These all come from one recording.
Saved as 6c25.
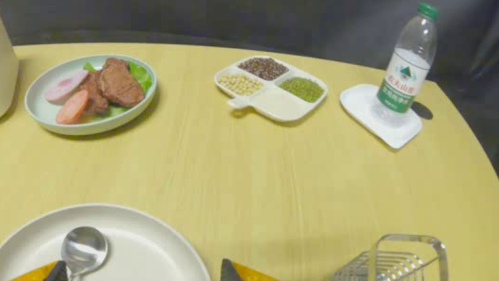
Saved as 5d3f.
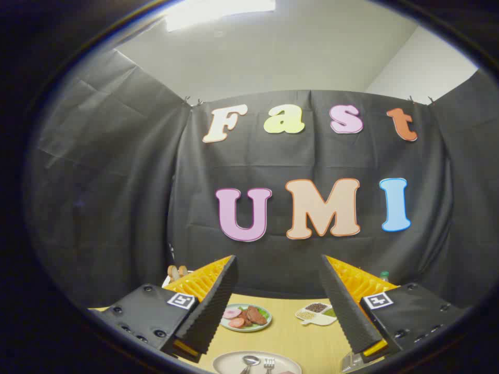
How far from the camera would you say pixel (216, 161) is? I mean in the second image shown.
around 1.012 m
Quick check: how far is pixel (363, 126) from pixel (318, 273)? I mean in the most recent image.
around 0.973 m
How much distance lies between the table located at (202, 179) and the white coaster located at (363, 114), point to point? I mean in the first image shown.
around 0.305 m
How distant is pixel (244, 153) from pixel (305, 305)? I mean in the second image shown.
around 0.960 m
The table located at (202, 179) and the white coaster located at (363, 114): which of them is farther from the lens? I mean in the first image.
the white coaster
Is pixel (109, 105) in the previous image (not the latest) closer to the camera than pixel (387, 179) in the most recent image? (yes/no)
yes
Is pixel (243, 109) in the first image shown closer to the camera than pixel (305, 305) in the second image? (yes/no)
yes
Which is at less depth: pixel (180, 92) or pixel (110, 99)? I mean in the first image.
pixel (110, 99)
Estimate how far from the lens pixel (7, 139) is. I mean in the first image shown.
around 0.343 m
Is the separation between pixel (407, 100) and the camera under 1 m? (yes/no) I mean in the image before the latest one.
yes
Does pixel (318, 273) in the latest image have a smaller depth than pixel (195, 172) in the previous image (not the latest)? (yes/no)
no
